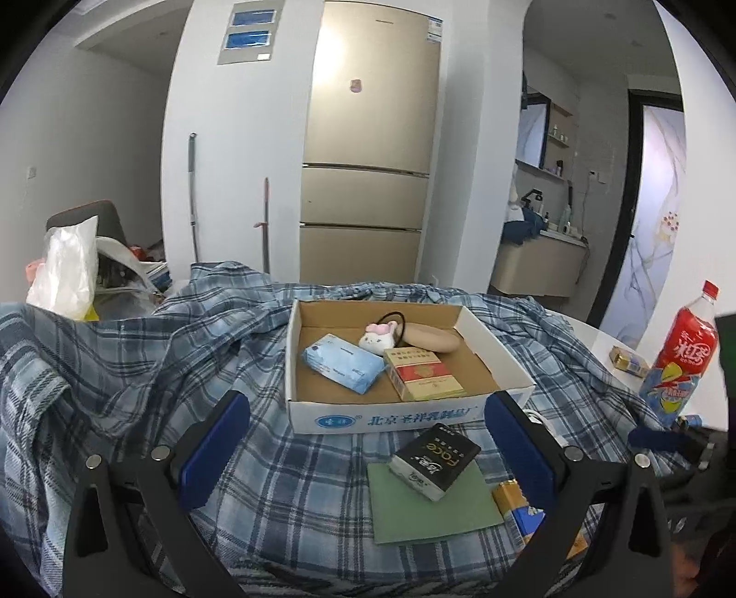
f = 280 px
**Question:** What's the z-distance of the plaid cloth at (218,329) from the camera?
[A] 14.0cm
[B] 30.8cm
[C] 6.4cm
[D] 67.4cm
**Answer:** [B] 30.8cm

**Question:** ok so the blue tissue pack at (336,358) and the green sheet at (407,518), which one is further away from the camera in this shot
[A] the blue tissue pack
[B] the green sheet
**Answer:** [A] the blue tissue pack

**Question:** Can you estimate how long the blue tissue pack at (336,358) is?
[A] 3.6cm
[B] 1.7cm
[C] 7.7cm
[D] 0.8cm
**Answer:** [C] 7.7cm

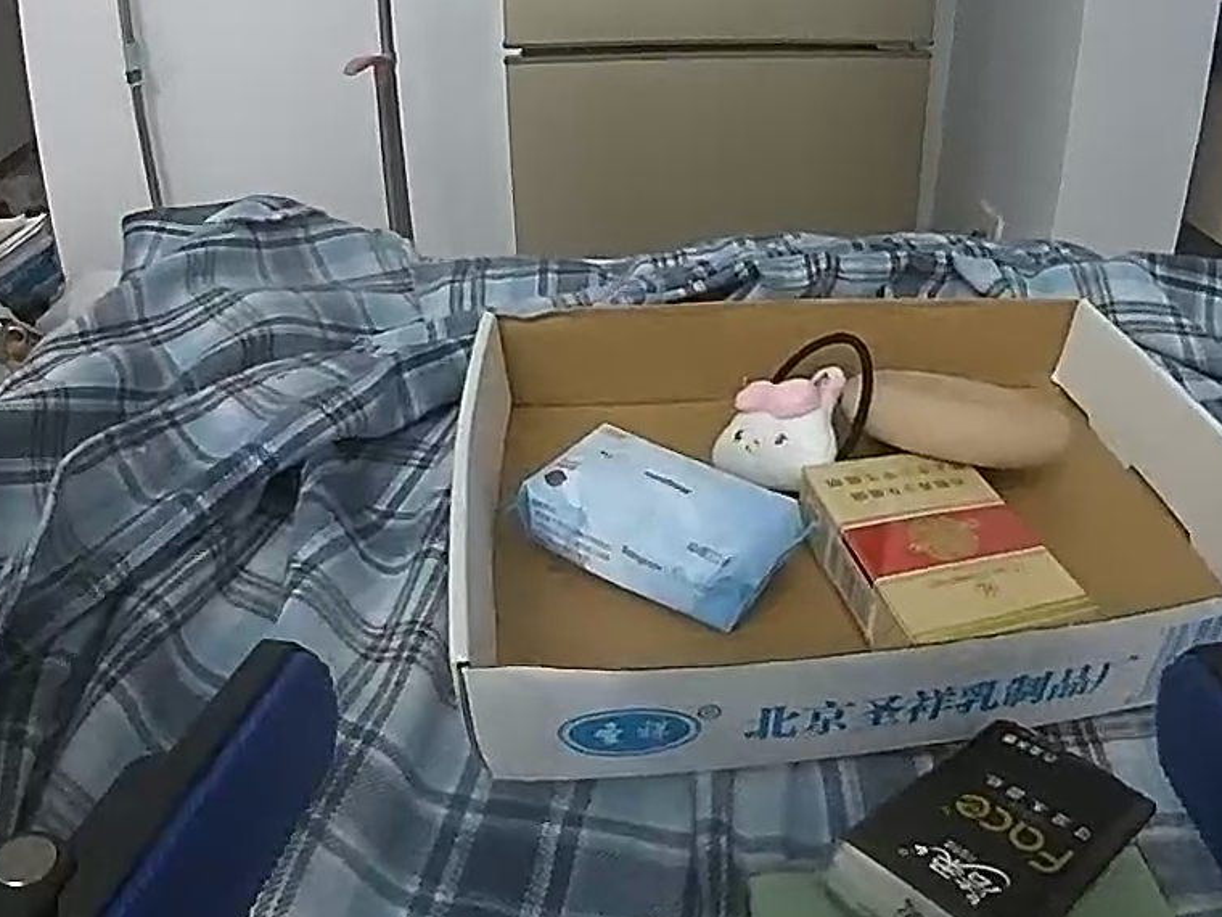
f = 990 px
**Question:** What's the z-distance of the plush bunny at (780,433) from the camera?
[A] 32.0cm
[B] 16.0cm
**Answer:** [A] 32.0cm

**Question:** ok so the cardboard box at (574,681) and the blue tissue pack at (655,522), which one is further away from the camera in this shot
[A] the cardboard box
[B] the blue tissue pack
**Answer:** [B] the blue tissue pack

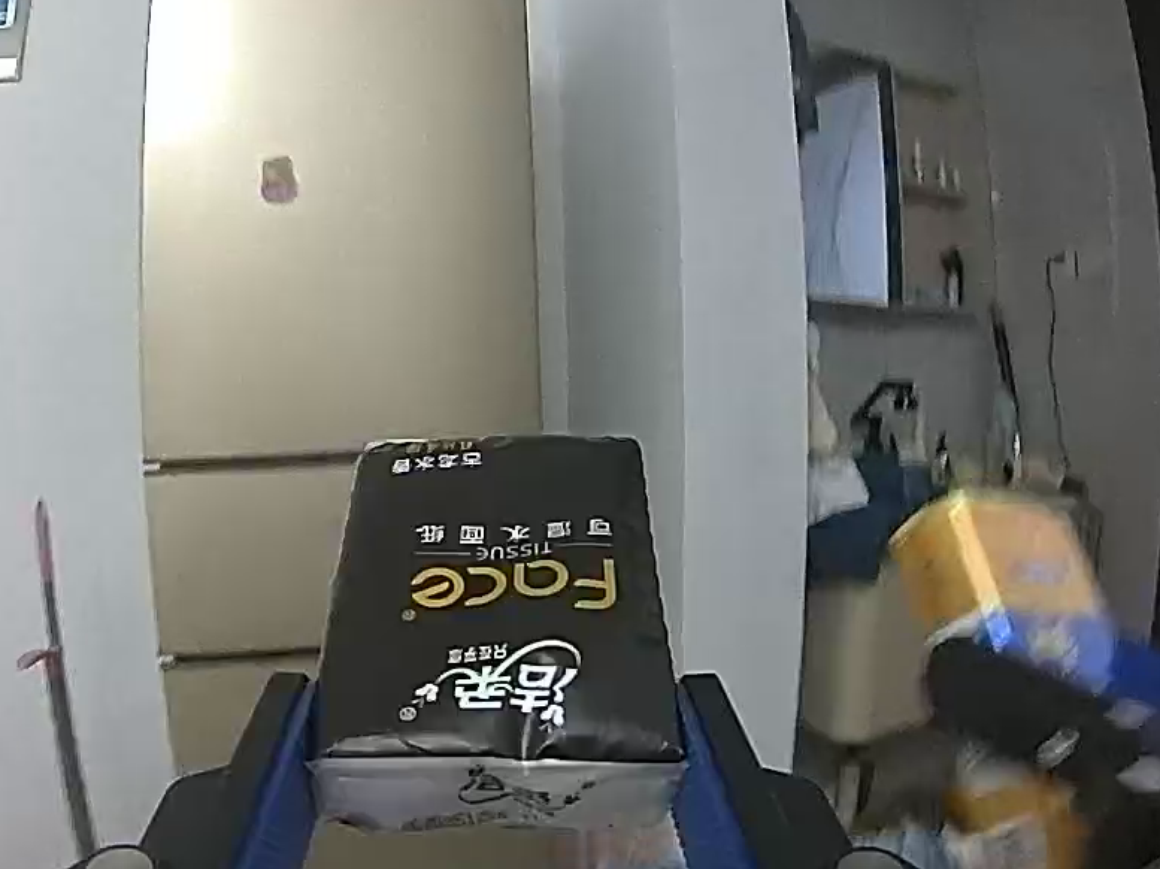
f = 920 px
**Question:** What's the z-distance of the black tissue pack at (497,680) from the camera?
[A] 11.0cm
[B] 7.8cm
**Answer:** [A] 11.0cm

